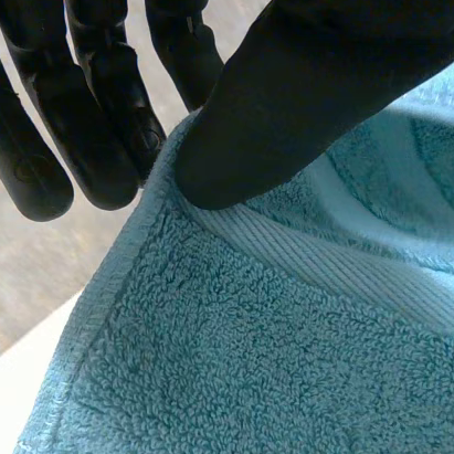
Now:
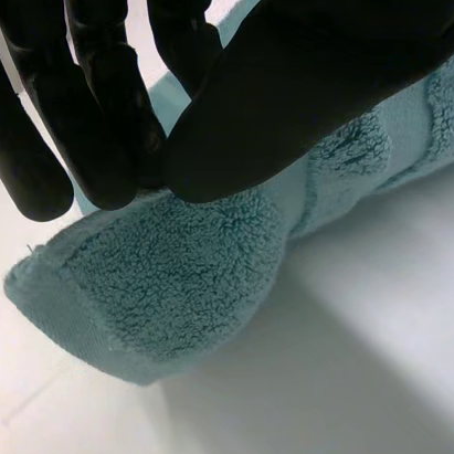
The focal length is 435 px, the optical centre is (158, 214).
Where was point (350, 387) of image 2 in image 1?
out of view
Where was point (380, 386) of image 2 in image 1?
out of view
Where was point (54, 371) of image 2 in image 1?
out of view
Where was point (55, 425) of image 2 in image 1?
out of view
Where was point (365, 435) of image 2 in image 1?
out of view
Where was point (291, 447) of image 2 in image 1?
out of view
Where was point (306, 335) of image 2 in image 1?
out of view
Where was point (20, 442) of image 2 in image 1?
out of view
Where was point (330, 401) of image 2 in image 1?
out of view
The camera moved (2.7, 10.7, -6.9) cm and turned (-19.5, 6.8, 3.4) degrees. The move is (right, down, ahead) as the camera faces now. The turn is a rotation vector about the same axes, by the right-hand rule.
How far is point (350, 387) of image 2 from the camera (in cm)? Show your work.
In image 1: out of view, so can't triangulate
Estimated depth ≈ 21.0 cm
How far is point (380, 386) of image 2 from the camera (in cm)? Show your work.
In image 1: out of view, so can't triangulate
Estimated depth ≈ 20.4 cm
